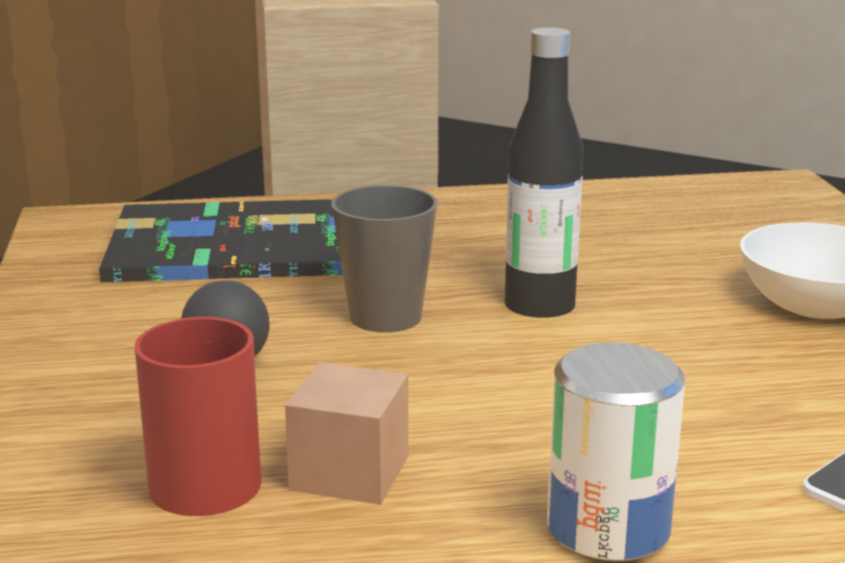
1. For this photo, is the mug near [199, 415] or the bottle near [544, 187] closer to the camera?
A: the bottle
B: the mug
B
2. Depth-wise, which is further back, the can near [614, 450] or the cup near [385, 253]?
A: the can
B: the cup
B
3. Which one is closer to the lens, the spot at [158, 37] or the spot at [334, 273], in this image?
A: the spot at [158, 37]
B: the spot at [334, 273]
B
